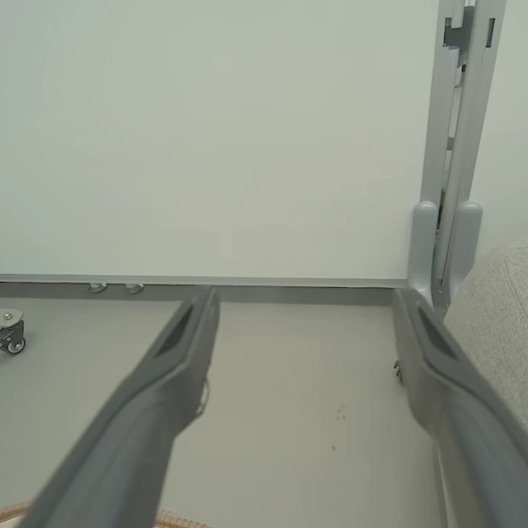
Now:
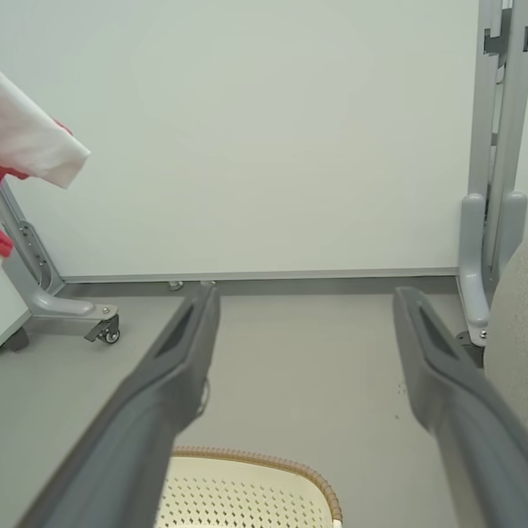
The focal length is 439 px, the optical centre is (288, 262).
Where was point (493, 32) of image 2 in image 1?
[455, 23]
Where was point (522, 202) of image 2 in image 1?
[477, 213]
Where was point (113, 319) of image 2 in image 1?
[17, 327]
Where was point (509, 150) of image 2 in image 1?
[466, 156]
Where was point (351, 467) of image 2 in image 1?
[278, 511]
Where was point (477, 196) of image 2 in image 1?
[430, 204]
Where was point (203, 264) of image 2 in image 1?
[128, 265]
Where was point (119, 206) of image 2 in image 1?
[28, 196]
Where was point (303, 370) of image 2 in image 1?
[233, 391]
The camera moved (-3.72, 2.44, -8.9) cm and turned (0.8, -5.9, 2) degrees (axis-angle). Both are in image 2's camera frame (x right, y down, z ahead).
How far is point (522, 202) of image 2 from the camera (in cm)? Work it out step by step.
Match in image 1: (477, 213)
Lens distortion: small
With the camera's turn undone = (477, 213) rotated by (-0.8, 5.9, -2) degrees = (531, 209)
Disparity in x = 531 - 522 = 9 px, too small to triangulate
Depth by eye ≈ 76.3 cm
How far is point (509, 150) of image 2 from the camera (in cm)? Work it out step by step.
Match in image 1: (466, 156)
Lens distortion: small
With the camera's turn undone = (466, 156) rotated by (-0.8, 5.9, -2) degrees = (516, 150)
Disparity in x = 516 - 509 = 7 px, too small to triangulate
Depth by eye ≈ 73.1 cm
